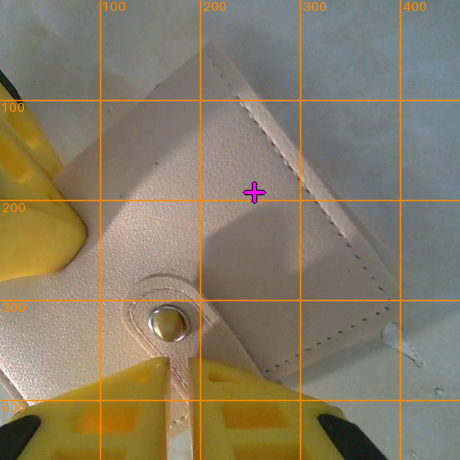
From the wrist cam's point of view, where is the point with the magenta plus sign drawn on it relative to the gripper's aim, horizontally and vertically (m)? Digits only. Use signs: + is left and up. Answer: -0.016, 0.045
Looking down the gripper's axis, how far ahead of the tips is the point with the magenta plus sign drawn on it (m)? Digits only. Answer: 0.010
